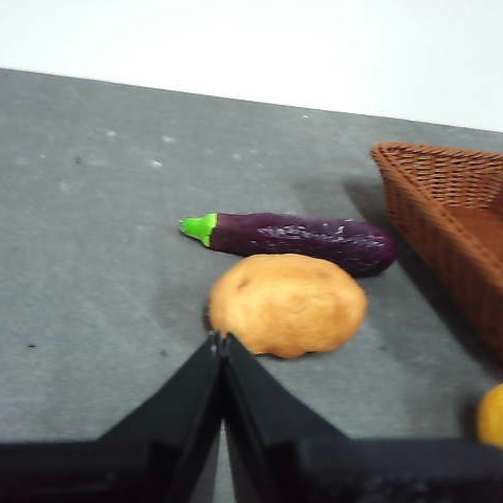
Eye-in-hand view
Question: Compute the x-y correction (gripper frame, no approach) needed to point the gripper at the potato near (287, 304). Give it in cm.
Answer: The sideways and vertical offset from the gripper's axis to the potato near (287, 304) is 3.7 cm to the right and 4.8 cm down.

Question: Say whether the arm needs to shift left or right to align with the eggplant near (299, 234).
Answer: Right, no doubt.

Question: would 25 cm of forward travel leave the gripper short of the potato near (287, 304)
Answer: no

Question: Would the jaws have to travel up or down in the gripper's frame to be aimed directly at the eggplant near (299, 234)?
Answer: It's down.

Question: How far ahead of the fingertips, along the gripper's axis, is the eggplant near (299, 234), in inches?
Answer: The eggplant near (299, 234): 9.1 in.

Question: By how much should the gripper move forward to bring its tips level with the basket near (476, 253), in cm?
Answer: Something like 18.5 cm.

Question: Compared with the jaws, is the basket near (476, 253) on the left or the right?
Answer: Right for the basket near (476, 253).

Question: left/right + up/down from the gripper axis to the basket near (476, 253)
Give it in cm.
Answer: It's 17.0 cm to the right and 4.1 cm down in the gripper's frame.

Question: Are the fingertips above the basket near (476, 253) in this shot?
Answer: No.

